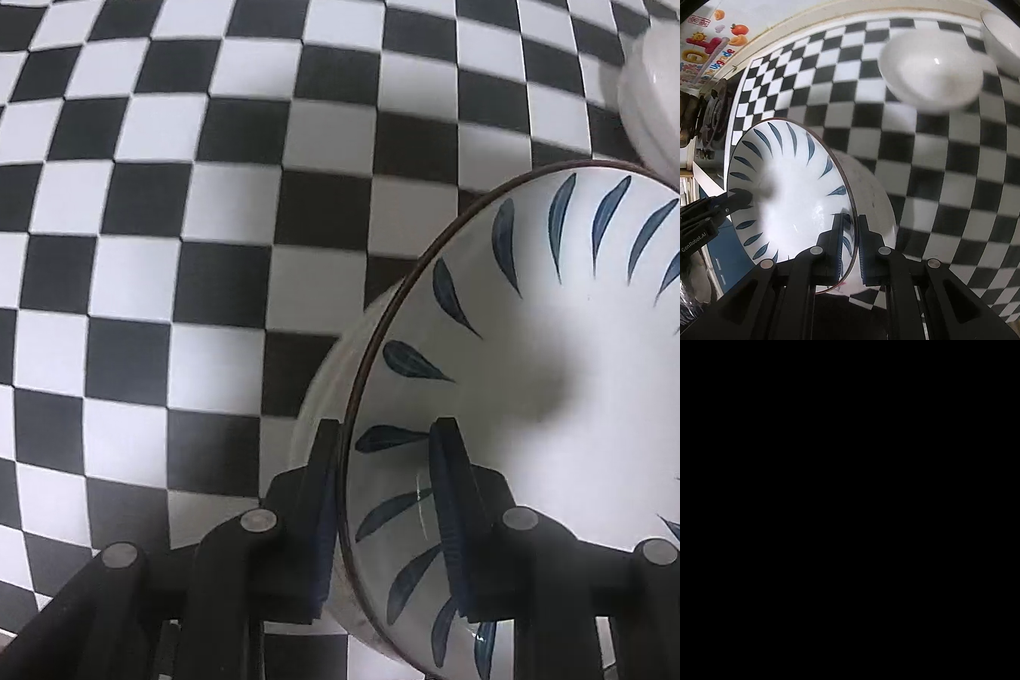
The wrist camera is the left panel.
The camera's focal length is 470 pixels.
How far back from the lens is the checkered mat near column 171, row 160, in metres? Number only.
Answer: 0.202
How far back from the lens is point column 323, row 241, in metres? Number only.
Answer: 0.209
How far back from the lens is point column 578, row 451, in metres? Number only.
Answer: 0.140
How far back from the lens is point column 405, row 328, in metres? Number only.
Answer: 0.116
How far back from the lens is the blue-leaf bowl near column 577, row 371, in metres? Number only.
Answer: 0.138
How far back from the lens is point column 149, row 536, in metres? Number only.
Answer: 0.197
